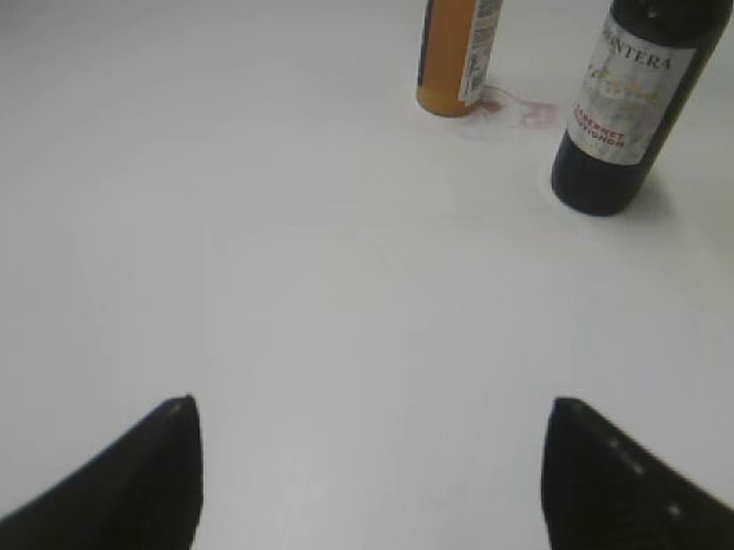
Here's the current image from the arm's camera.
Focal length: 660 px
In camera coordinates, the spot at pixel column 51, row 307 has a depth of 15.3 inches.
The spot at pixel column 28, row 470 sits 12.9 inches from the camera.
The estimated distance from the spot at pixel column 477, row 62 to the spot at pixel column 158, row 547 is 17.6 inches.
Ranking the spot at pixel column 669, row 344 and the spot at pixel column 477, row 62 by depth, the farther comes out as the spot at pixel column 477, row 62.
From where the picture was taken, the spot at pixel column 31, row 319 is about 15.1 inches away.
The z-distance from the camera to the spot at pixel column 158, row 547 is 3.9 inches.
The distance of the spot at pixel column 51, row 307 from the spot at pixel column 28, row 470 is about 4.0 inches.
